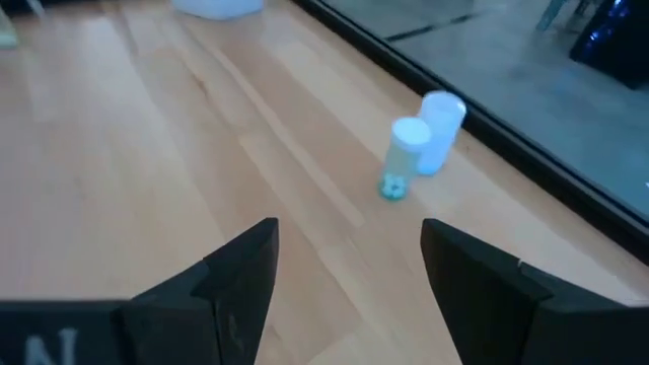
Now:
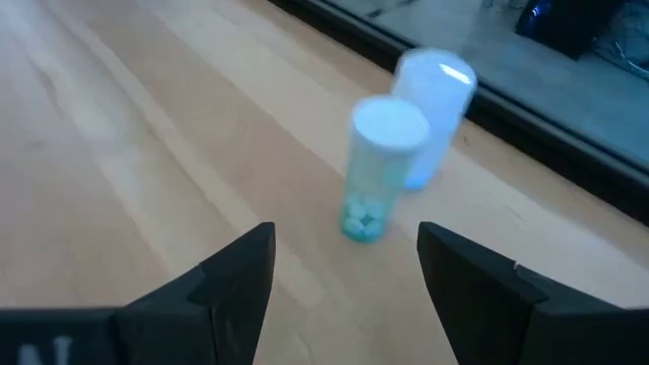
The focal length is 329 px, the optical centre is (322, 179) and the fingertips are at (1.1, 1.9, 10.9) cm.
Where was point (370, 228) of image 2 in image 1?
[396, 192]
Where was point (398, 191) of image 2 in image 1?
[415, 173]
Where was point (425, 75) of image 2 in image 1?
[435, 107]
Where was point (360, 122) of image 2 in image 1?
[396, 130]
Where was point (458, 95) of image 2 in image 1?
[454, 121]
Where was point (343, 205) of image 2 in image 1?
[381, 177]
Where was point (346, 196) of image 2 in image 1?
[384, 171]
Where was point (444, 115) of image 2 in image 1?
[445, 131]
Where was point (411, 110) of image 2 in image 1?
[425, 126]
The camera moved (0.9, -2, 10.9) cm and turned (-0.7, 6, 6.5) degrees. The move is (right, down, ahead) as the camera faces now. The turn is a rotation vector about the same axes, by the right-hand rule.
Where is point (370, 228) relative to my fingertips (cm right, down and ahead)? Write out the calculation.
In image 1: (396, 192)
Lens distortion: small
With the camera's turn undone = (396, 192) rotated by (0.7, -6, -6.5) degrees = (361, 181)
Parallax in y = 181 - 228 = -47 px
Pixels from centre = 181 - 179 = 2 px
Depth = (focal length · move down - pixels from centre · move ahead) / parallax = (329 · (-2) - 2 · 10.9) / (-47) = (-658 - 21.8) / (-47) = -679.8 / (-47) = 14.5 cm
Right of the camera = (x - centre x) · depth / focal length = (370 - 322) · 14.5 / 329 = 2.1 cm
Down from the camera = (y - centre y) · depth / focal length = (228 - 179) · 14.5 / 329 = 2.2 cm
Offset = (right, down, depth) - fingertips = (2.1, 2.2, 14.5) - (1.1, 1.9, 10.9) = (1.0, 0.3, 3.6) cm
Would the fingertips close on that exact spot? no
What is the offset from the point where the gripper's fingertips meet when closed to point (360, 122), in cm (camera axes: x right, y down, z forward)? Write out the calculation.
In image 1: (396, 130)
Lens distortion: small
With the camera's turn undone = (396, 130) rotated by (0.7, -6, -6.5) degrees = (355, 121)
Parallax in x = 355 - 360 = -5 px, too small to triangulate
Depth by eye ≈ 10.9 cm
Right of the camera = (x - centre x) · depth / focal length = (360 - 322) · 10.9 / 329 = 1.3 cm
Down from the camera = (y - centre y) · depth / focal length = (122 - 179) · 10.9 / 329 = -1.9 cm
Offset = (right, down, depth) - fingertips = (1.3, -1.9, 10.9) - (1.1, 1.9, 10.9) = (0.2, -3.8, 0.0) cm
Would the fingertips close on that exact spot? no
